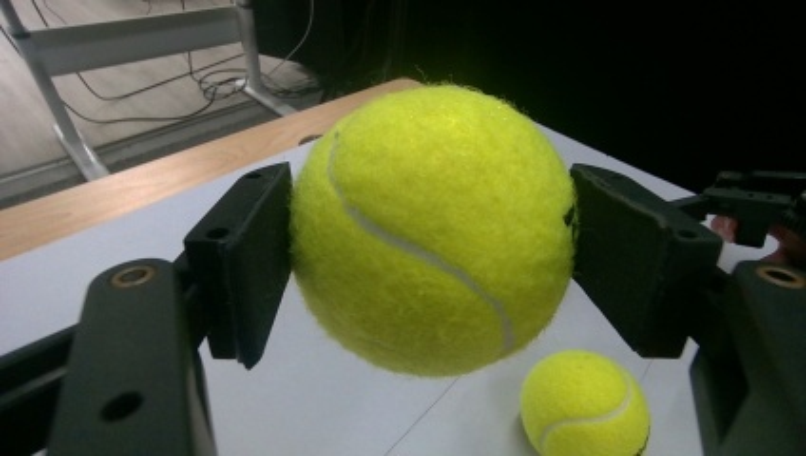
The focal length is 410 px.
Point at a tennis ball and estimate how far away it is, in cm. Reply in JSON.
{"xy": [582, 403], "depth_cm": 20.7}
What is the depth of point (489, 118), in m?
0.070
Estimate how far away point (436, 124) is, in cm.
6.8
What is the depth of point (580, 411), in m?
0.207
